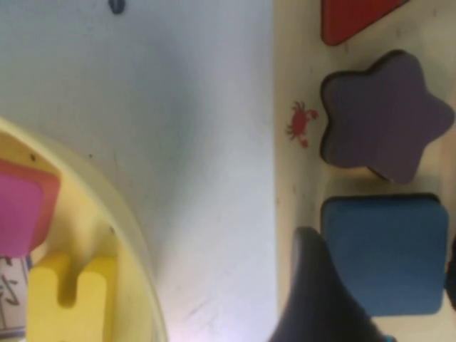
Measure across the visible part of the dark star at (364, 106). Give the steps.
Actual size ≈ 3.6 cm
Endpoints: (320, 95), (448, 129)
Apparent size = sqrt((448 - 320)^2 + (129 - 95)^2) = 132 px
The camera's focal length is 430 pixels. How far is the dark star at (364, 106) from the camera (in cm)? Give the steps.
Depth = focal length * actual size / apparent size = 430 * 3.6 / 132 = 11.7 cm
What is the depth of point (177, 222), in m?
0.133
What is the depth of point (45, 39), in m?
0.124
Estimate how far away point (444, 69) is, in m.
0.122
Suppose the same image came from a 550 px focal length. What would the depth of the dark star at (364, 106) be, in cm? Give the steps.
Depth = focal length * actual size / apparent size = 550 * 3.6 / 132 = 15.0 cm
